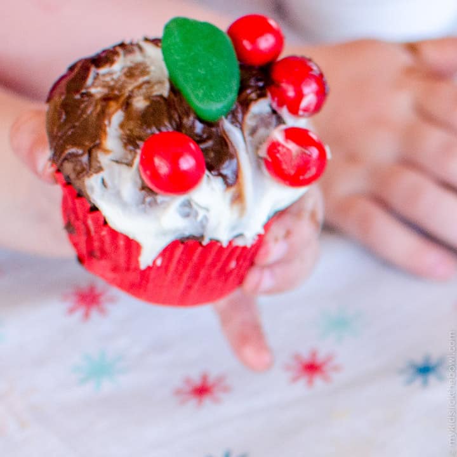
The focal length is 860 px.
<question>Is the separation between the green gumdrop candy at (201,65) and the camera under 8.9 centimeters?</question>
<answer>no</answer>
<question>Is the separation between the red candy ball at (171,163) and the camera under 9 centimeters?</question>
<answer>no</answer>
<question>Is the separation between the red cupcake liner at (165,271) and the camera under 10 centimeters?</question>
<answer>no</answer>
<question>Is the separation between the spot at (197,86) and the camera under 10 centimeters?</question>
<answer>no</answer>
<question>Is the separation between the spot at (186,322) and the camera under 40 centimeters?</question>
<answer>yes</answer>
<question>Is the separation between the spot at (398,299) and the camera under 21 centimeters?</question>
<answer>no</answer>
